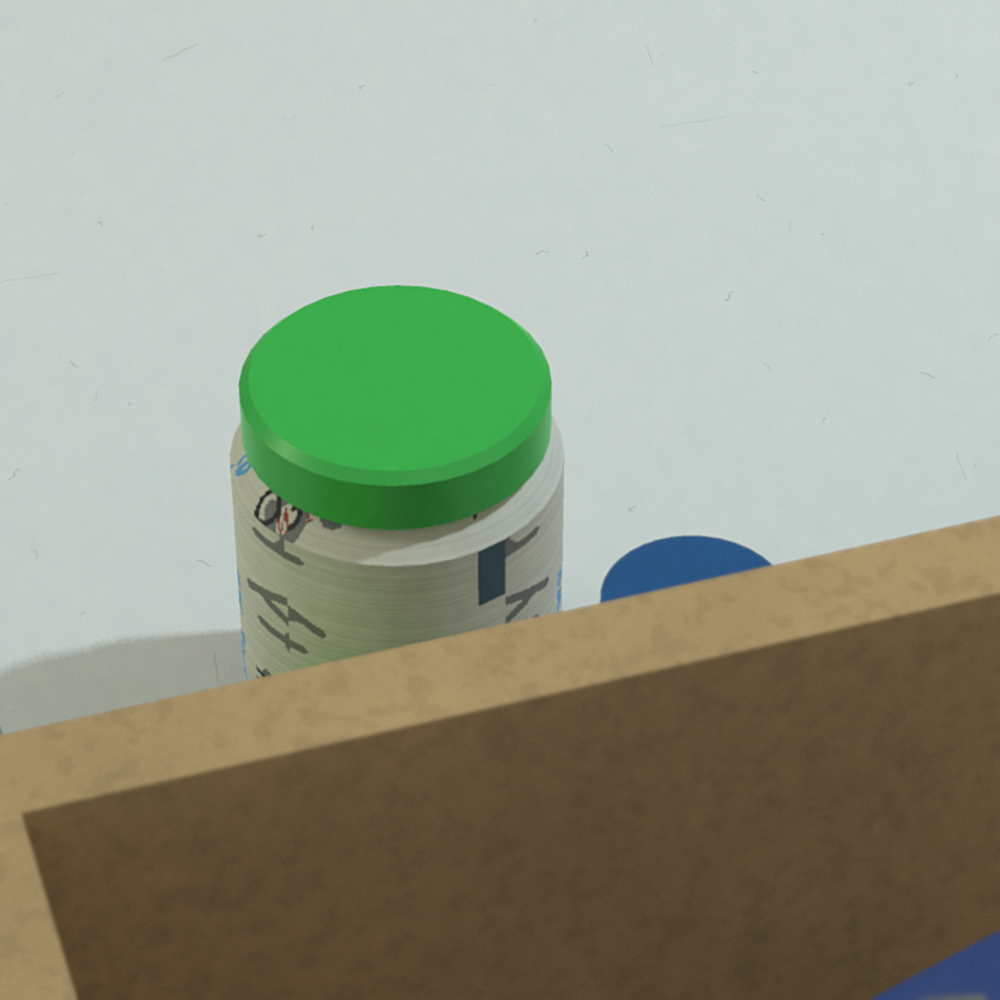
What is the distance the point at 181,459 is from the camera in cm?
81.2

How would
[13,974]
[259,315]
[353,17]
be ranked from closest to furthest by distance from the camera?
[13,974], [259,315], [353,17]

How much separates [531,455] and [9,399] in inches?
7.65

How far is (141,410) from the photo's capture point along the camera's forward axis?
82.5cm

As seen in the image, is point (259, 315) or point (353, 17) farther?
point (353, 17)

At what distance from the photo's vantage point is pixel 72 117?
914mm

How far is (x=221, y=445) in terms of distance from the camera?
81.6cm

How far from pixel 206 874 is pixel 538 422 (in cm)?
24.6

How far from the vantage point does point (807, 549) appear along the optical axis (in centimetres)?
78.9

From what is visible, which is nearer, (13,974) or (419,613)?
(13,974)

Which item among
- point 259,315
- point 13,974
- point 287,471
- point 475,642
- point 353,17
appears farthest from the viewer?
point 353,17

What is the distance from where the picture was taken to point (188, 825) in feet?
1.43

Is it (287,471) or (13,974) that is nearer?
(13,974)

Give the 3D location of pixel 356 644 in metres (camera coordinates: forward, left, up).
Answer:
(0.687, 0.028, -0.028)

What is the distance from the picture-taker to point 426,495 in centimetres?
66.5

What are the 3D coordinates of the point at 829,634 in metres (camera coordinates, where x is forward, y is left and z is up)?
(0.449, -0.042, -0.017)

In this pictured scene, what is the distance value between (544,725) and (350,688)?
0.03m

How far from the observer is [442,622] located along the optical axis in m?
0.68

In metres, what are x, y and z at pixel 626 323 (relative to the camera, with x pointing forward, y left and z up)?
(0.850, -0.031, 0.043)

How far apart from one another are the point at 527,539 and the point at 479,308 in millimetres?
49

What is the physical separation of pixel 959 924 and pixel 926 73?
1.537ft

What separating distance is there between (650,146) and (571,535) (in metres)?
0.15

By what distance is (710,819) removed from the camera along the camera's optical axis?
46.5 centimetres
